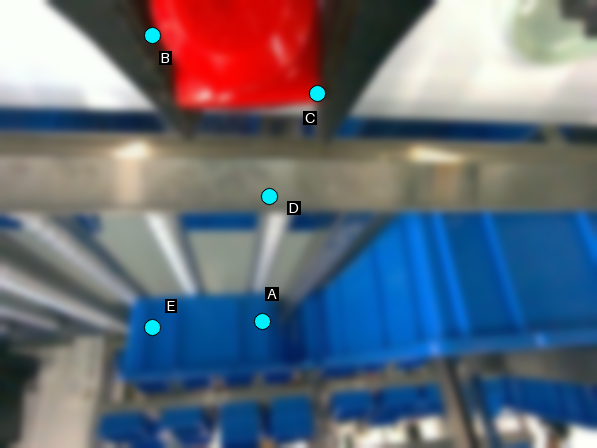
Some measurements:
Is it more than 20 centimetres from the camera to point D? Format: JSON {"answer": true}
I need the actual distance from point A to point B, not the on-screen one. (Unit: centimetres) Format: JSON {"answer_cm": 80.2}
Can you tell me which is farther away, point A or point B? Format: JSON {"answer": "point A"}
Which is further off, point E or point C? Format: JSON {"answer": "point E"}
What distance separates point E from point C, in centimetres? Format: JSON {"answer_cm": 81.9}
